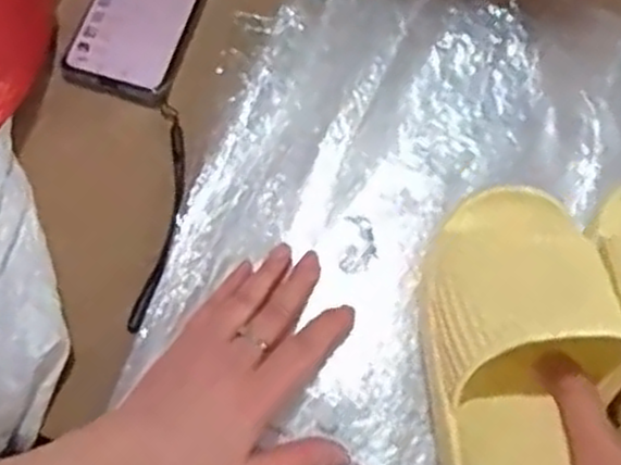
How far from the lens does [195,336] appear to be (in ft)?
1.601

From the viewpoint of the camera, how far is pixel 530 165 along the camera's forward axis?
0.568 metres

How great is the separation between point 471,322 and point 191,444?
0.170m

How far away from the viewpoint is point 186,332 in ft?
1.614

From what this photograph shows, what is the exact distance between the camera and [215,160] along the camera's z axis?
534 millimetres

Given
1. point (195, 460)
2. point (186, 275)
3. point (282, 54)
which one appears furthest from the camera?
point (282, 54)

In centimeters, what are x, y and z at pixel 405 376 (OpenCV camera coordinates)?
(5.6, 8.5, 51.1)

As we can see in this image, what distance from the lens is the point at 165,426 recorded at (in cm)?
45.3

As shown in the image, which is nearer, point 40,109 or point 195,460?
point 195,460

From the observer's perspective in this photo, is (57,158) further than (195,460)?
Yes

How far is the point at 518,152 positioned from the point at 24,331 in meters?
0.341

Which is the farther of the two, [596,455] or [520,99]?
[520,99]

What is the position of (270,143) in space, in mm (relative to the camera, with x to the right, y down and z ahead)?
(-27, -59, 541)

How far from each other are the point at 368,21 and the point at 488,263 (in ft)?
0.645

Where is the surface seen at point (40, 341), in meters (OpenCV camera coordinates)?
(-0.156, 0.063, 0.468)

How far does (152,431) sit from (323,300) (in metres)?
0.134

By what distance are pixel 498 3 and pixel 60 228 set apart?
0.356 m

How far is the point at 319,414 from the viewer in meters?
0.496

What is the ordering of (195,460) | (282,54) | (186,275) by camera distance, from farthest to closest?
(282,54)
(186,275)
(195,460)

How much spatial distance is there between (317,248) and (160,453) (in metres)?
0.162

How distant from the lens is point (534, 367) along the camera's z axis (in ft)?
1.634

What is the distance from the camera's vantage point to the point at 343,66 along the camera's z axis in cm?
57.0

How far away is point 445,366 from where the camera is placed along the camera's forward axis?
18.97 inches
